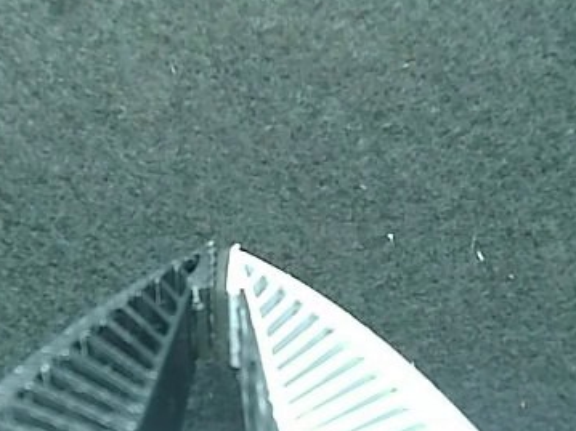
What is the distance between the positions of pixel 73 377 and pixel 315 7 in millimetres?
116

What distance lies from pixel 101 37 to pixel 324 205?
7.2 centimetres

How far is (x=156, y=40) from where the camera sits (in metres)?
0.182

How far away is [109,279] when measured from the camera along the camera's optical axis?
18.3cm

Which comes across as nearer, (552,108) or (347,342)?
(347,342)

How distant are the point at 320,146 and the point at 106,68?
0.191ft

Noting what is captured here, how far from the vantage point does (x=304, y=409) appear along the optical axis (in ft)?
0.318

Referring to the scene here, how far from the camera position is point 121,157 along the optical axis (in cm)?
18.3

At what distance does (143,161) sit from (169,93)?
1.8 cm

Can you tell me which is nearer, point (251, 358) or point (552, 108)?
point (251, 358)

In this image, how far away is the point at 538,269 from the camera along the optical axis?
17.9cm

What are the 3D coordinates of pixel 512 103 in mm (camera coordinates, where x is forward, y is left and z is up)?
(179, -56, 28)

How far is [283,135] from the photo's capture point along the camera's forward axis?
7.14 inches

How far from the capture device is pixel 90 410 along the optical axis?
9.5 centimetres

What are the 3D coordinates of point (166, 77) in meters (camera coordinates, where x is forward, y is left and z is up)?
(0.182, 0.031, 0.035)

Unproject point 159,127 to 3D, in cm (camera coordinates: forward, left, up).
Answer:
(18.3, 3.3, 2.2)

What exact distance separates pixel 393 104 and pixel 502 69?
0.093 ft

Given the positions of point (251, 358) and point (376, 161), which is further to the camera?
point (376, 161)

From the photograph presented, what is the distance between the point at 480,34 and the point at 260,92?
57mm

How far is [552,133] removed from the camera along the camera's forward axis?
178 mm

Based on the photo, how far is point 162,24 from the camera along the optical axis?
0.182 meters
